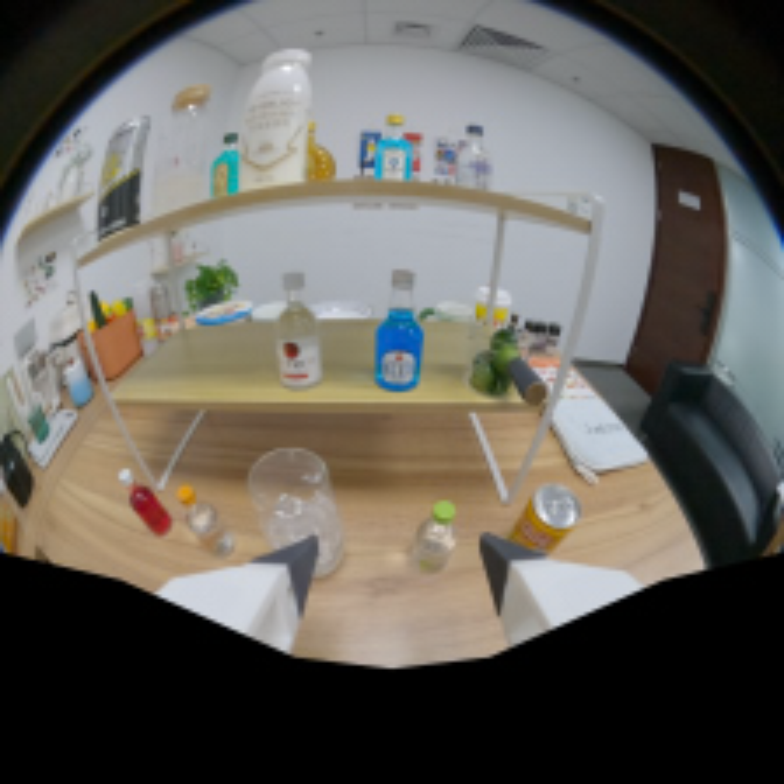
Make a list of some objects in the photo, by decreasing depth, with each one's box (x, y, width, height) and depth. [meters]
two-tier wooden shelf: [74, 178, 528, 326], 0.296 m
clear glass pitcher: [248, 448, 95, 130], 0.264 m
small red bottle: [119, 469, 53, 67], 0.241 m
clear liquor bottle: [413, 500, 42, 70], 0.240 m
clear liquor bottle: [374, 270, 50, 122], 0.238 m
clear liquor bottle: [458, 126, 36, 63], 0.237 m
clear liquor bottle: [178, 486, 56, 70], 0.234 m
clear liquor bottle: [374, 116, 39, 66], 0.233 m
small bottle green cap: [430, 500, 25, 25], 0.231 m
yellow soda can: [508, 483, 73, 70], 0.231 m
clear liquor bottle: [276, 273, 46, 115], 0.230 m
small bottle orange cap: [178, 486, 18, 18], 0.223 m

